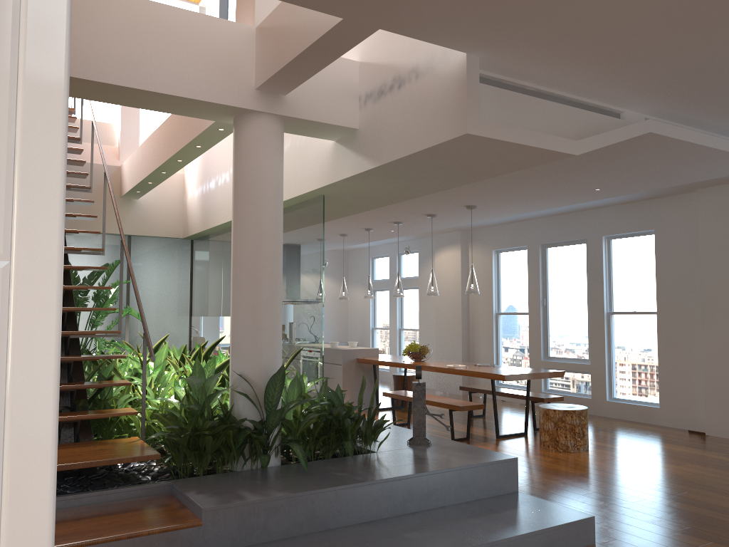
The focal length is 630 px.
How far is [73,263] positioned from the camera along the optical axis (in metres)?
7.37

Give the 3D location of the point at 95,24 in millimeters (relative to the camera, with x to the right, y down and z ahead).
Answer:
(-1481, -1371, 3480)

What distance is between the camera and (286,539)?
3224mm

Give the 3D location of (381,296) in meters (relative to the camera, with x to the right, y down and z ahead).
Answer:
(0.36, 0.47, 12.88)

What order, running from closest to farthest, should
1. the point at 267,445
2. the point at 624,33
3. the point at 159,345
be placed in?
1. the point at 624,33
2. the point at 267,445
3. the point at 159,345

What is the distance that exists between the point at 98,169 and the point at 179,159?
2322mm

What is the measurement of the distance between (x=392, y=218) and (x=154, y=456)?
5067 millimetres

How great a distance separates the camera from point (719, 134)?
4.94 m

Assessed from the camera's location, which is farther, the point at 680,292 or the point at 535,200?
the point at 680,292

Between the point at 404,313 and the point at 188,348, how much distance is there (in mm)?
5149

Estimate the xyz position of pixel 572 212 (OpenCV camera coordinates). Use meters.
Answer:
(2.85, -0.83, 8.65)

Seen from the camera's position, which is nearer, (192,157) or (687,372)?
(192,157)

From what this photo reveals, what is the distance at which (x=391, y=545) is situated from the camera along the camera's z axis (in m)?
3.13

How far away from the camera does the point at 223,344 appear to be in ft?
22.9

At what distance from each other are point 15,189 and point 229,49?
3.77 metres

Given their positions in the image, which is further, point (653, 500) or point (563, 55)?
point (653, 500)

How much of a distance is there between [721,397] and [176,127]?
6.16 meters

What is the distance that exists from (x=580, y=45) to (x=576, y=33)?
16 centimetres

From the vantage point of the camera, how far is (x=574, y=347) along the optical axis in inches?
341

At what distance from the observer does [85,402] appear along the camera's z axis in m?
4.02

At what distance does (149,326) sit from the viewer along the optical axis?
7776mm

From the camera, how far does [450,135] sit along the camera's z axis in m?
3.49

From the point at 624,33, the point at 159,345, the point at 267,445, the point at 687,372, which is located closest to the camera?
the point at 624,33
